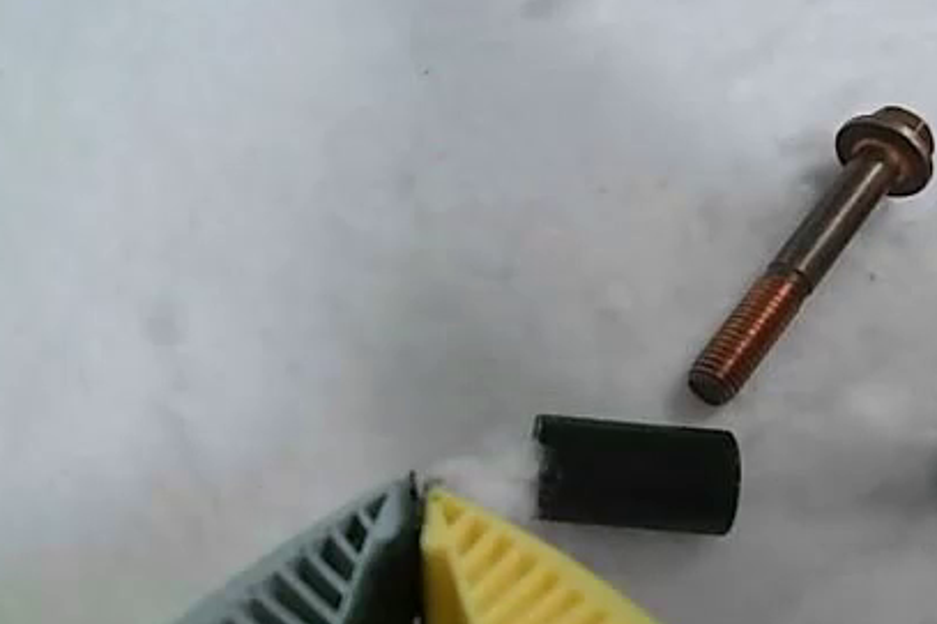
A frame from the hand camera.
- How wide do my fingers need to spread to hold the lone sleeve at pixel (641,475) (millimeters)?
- roughly 17 millimeters
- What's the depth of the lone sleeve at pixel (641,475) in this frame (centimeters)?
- roughly 16.8 centimeters
